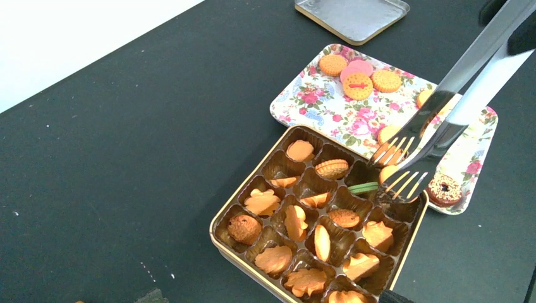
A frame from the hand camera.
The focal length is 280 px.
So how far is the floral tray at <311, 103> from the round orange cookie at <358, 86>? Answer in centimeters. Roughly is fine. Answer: 8
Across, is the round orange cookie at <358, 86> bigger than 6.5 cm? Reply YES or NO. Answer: NO
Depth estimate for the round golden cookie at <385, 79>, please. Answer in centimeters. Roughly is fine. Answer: 46
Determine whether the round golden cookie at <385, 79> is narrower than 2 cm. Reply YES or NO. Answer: NO
